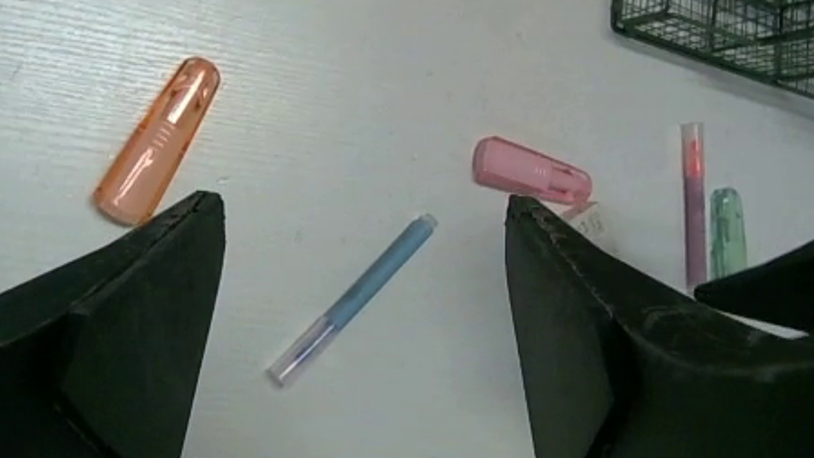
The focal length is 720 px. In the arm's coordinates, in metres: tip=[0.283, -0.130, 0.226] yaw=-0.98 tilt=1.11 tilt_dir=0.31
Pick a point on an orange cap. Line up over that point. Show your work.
Orange cap: at (133, 186)
Going straight down, the gripper lands at: (154, 223)
Error right in the picture ≈ -0.013 m
Error up in the picture ≈ 0.017 m
Picture right, in the arm's axes = (cos(yaw), sin(yaw)) = (cos(-0.98), sin(-0.98)) = (0.557, -0.830)
Picture up, in the arm's axes = (-sin(yaw), cos(yaw)) = (0.830, 0.557)
Move = error right × picture right + error up × picture up = -0.013 × (0.557, -0.830) + 0.017 × (0.830, 0.557) = (0.007, 0.020) m
New position = tip + move = (0.283, -0.130) + (0.007, 0.020) = (0.290, -0.110) m
Length of the move = √(0.007² + 0.020²) = 0.021 m
Lined up before the move (within 0.02 m)? 0.021 ≥ 0.02, so no
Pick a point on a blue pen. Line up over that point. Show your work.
Blue pen: at (311, 344)
Going straight down, the gripper lands at: (154, 223)
Error right in the picture ≈ 0.080 m
Error up in the picture ≈ -0.060 m
Picture right, in the arm's axes = (cos(yaw), sin(yaw)) = (cos(-0.98), sin(-0.98)) = (0.557, -0.830)
Picture up, in the arm's axes = (-sin(yaw), cos(yaw)) = (0.830, 0.557)
Move = error right × picture right + error up × picture up = 0.080 × (0.557, -0.830) + (-0.060) × (0.830, 0.557) = (-0.005, -0.100) m
New position = tip + move = (0.283, -0.130) + (-0.005, -0.100) = (0.278, -0.230) m
Length of the move = √((-0.005)² + (-0.100)²) = 0.100 m
Lined up before the move (within 0.02 m)? 0.100 ≥ 0.02, so no
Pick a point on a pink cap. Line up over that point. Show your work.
Pink cap: at (513, 168)
Going straight down, the gripper lands at: (154, 223)
Error right in the picture ≈ 0.201 m
Error up in the picture ≈ 0.035 m
Picture right, in the arm's axes = (cos(yaw), sin(yaw)) = (cos(-0.98), sin(-0.98)) = (0.557, -0.830)
Picture up, in the arm's axes = (-sin(yaw), cos(yaw)) = (0.830, 0.557)
Move = error right × picture right + error up × picture up = 0.201 × (0.557, -0.830) + 0.035 × (0.830, 0.557) = (0.141, -0.147) m
New position = tip + move = (0.283, -0.130) + (0.141, -0.147) = (0.424, -0.277) m
Length of the move = √(0.141² + (-0.147)²) = 0.204 m
Lined up before the move (within 0.02 m)? 0.204 ≥ 0.02, so no
